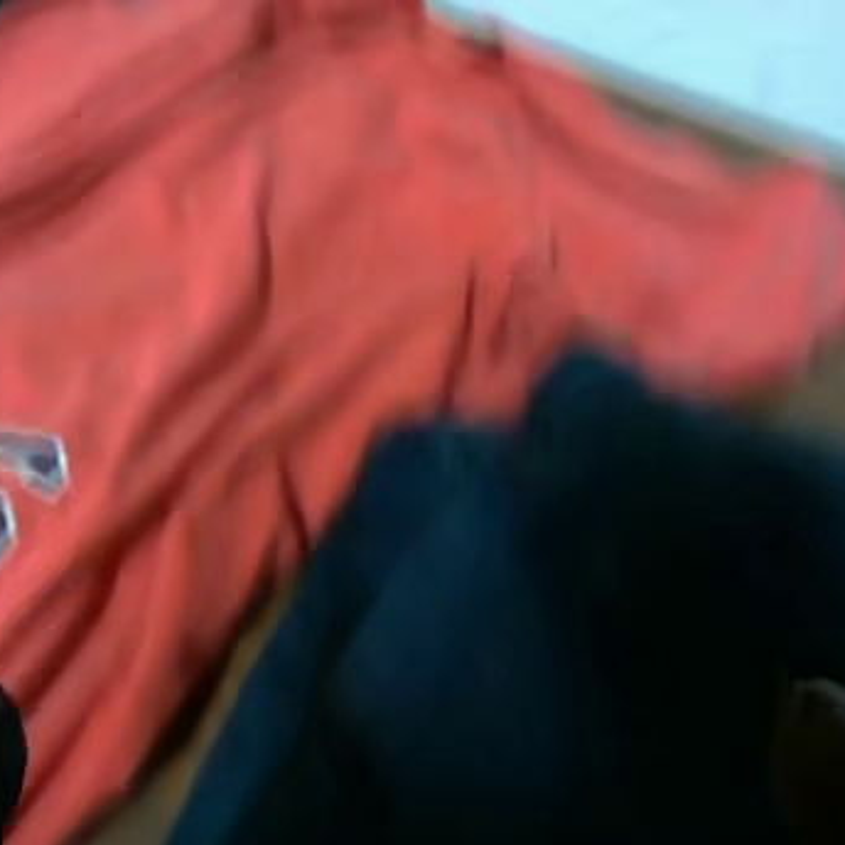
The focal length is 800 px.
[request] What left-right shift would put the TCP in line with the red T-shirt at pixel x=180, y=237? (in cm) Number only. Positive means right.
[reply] -7.1
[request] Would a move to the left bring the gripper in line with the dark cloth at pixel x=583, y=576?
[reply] nope
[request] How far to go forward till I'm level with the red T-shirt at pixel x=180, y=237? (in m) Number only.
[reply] 0.192
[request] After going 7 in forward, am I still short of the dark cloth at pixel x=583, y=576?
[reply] nope
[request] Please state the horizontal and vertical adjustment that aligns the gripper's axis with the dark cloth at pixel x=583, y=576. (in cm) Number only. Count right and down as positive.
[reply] (5.0, 5.6)
